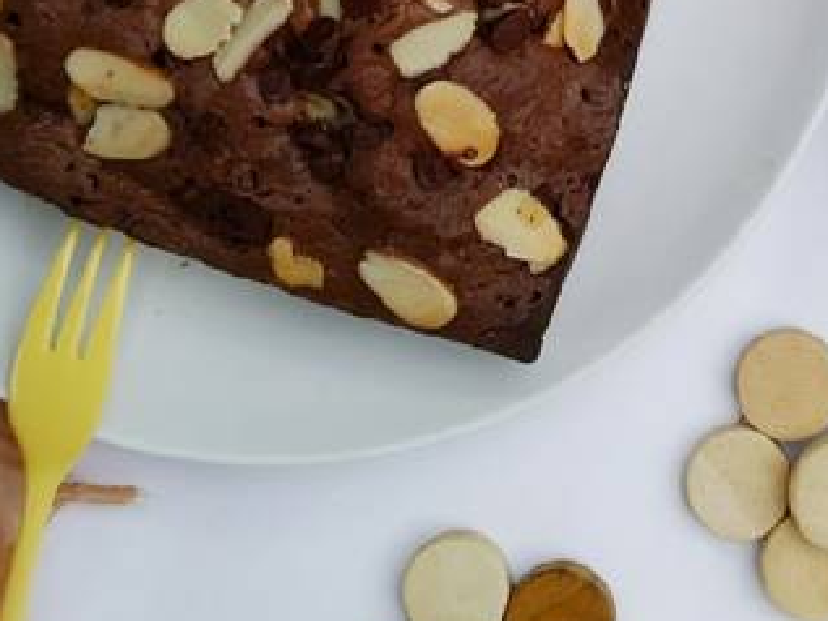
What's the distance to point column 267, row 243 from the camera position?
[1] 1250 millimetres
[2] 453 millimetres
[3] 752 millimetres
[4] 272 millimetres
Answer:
2
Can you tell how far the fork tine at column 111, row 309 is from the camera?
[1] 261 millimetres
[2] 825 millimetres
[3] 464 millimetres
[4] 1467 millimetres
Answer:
3
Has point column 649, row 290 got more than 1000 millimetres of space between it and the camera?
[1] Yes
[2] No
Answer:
2
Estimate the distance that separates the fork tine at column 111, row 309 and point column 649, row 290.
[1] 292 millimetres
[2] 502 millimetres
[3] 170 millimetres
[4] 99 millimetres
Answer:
4
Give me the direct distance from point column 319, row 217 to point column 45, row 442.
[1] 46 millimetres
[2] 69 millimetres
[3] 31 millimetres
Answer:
2
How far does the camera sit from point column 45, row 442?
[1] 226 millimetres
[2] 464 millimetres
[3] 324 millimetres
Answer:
2
